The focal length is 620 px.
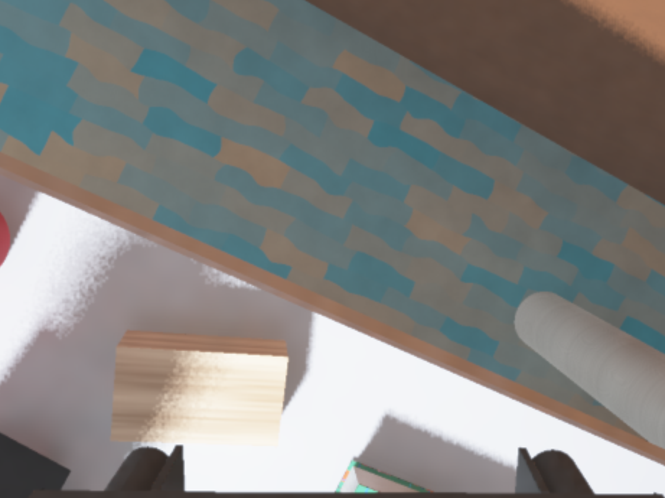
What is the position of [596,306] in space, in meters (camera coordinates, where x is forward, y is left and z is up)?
(0.954, -0.417, -0.091)

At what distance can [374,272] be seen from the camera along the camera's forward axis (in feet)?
2.948

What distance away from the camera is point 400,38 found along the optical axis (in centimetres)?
75.8

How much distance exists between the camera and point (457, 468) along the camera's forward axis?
271 mm

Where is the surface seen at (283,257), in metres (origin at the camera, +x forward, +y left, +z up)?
(0.878, 0.069, -0.012)

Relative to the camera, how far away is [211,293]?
0.242 meters

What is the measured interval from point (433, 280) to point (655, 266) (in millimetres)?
365

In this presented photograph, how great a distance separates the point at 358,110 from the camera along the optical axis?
0.851 meters

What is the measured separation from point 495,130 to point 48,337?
75.6cm

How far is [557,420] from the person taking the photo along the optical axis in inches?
10.73

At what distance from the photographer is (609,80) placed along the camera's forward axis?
536 millimetres

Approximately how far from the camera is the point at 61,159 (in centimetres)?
81.8
